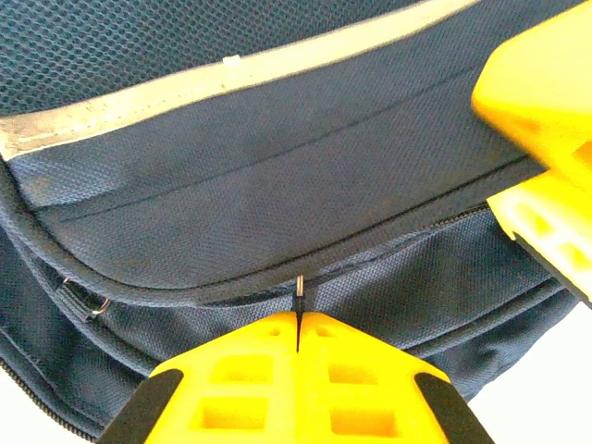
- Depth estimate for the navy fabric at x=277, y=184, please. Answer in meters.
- 0.085 meters
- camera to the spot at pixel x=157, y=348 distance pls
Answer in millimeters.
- 101 millimeters
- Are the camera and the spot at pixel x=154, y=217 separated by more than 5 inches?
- No
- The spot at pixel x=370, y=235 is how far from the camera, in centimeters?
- 8.1 centimeters
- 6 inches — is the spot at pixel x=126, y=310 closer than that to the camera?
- Yes
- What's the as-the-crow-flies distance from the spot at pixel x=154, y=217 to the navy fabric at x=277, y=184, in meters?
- 0.031 meters
